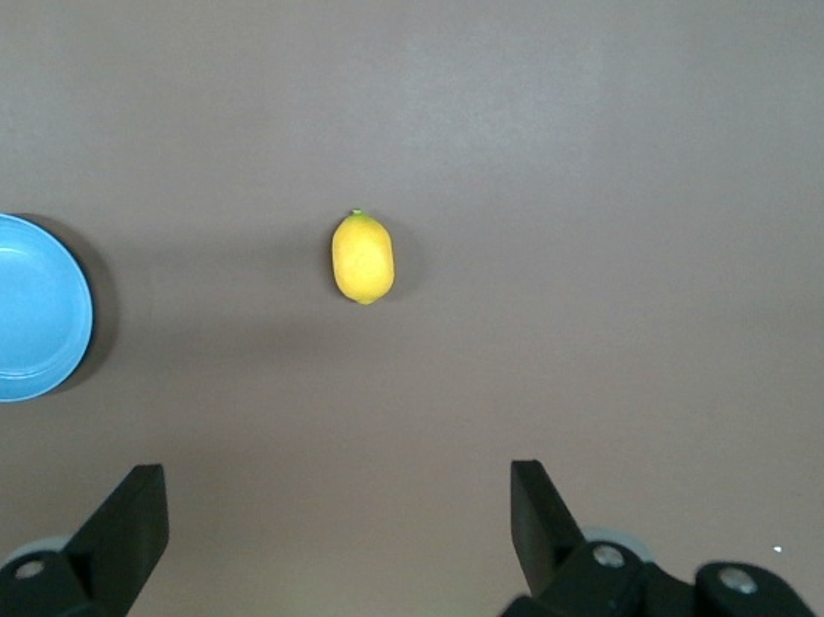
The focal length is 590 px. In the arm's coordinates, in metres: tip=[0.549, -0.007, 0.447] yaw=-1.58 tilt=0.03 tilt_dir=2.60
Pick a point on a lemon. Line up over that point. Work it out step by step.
Lemon: at (363, 260)
Where the gripper would land: (369, 261)
Gap right in the picture ≈ -0.005 m
Gap up in the picture ≈ 0.001 m
Picture right, in the arm's axes = (cos(yaw), sin(yaw)) = (cos(-1.58), sin(-1.58)) = (-0.009, -1.000)
Picture up, in the arm's axes = (-sin(yaw), cos(yaw)) = (1.000, -0.009)
Move = gap right * picture right + gap up * picture up = -0.005 * (-0.009, -1.000) + 0.001 * (1.000, -0.009) = (0.001, 0.005) m
New position = tip + move = (0.549, -0.007) + (0.001, 0.005) = (0.550, -0.002) m
Distance to move = sqrt(0.001^2 + 0.005^2) = 0.005 m
Lined up already (within 0.02 m)? 0.005 < 0.02, so yes
